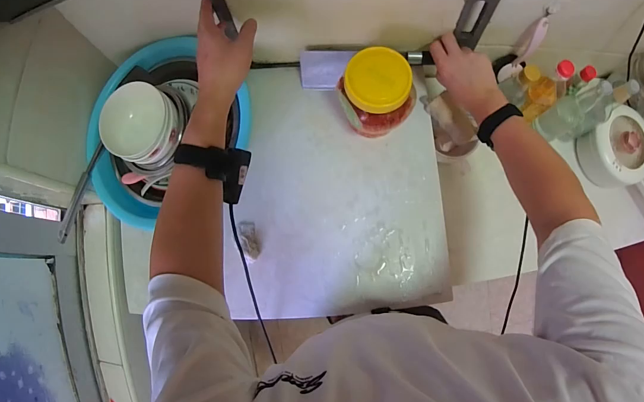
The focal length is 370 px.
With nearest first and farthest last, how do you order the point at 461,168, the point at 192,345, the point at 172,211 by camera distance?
the point at 192,345
the point at 172,211
the point at 461,168

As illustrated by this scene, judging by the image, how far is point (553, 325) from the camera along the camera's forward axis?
0.946 feet

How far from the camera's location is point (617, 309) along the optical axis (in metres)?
0.234

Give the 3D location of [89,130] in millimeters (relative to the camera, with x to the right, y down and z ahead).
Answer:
(-421, -104, 543)

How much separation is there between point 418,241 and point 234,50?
1.317 ft

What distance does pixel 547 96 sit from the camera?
0.590 m

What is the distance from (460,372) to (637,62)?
0.772 meters

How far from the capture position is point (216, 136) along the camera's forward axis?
0.392 meters

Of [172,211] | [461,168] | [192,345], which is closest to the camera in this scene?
[192,345]

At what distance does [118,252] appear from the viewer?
63.1 centimetres

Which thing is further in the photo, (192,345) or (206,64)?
(206,64)

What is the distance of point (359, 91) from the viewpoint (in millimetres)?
467

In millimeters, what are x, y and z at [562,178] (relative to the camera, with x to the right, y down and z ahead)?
(281, -20, 361)

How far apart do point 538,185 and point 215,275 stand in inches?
15.34

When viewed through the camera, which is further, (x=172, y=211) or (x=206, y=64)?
(x=206, y=64)

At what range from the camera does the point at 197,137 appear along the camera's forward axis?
0.378 metres

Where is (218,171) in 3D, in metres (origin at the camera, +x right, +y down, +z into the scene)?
(-0.119, -0.030, 0.402)

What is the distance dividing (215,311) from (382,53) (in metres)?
0.368

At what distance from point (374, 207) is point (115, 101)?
0.451 m

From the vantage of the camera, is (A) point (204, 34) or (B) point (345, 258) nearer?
(A) point (204, 34)

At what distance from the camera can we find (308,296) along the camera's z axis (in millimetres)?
586

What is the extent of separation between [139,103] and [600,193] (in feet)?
3.119

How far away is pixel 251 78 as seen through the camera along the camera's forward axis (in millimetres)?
636
